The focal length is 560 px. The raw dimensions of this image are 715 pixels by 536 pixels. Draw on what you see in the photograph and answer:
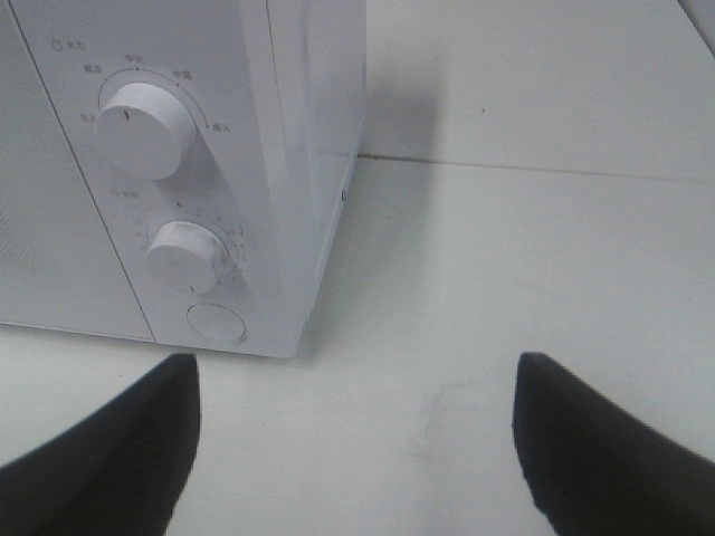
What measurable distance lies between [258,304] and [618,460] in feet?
0.833

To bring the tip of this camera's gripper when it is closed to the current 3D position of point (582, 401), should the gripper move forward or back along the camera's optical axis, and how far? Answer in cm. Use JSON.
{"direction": "back", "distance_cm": 2.6}

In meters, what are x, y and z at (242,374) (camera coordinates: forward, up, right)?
(0.361, -0.083, -0.074)

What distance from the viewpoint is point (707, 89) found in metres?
0.616

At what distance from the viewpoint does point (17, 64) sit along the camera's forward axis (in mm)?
235

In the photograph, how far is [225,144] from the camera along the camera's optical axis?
24.6cm

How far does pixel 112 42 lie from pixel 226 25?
1.91 inches

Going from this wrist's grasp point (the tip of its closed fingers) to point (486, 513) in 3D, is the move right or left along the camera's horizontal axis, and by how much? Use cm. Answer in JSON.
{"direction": "right", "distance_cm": 6.7}

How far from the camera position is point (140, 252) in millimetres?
302

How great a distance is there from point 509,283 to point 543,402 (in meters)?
0.322

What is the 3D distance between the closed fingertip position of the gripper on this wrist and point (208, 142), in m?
0.161

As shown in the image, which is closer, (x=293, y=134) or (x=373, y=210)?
(x=293, y=134)

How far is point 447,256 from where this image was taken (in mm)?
437

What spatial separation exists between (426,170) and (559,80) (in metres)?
0.234

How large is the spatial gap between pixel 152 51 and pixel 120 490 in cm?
18.6

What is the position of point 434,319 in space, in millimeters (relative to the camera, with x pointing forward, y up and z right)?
(391, -51, 54)

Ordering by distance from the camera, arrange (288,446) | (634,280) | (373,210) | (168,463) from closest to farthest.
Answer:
(168,463)
(288,446)
(634,280)
(373,210)

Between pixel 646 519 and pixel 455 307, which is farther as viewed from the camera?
pixel 455 307

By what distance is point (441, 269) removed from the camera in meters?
0.426

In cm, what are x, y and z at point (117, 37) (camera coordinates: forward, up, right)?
(21.9, 8.1, -9.3)

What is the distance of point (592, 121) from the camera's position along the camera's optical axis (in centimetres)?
57.5

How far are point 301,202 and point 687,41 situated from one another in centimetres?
63.3

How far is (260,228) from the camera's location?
0.907ft

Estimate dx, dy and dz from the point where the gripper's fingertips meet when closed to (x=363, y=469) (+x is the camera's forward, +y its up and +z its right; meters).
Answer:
(0.193, -0.094, 0.003)

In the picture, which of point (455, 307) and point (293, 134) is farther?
point (455, 307)

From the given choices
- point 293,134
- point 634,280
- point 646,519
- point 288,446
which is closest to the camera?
point 646,519

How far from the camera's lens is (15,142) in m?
0.265
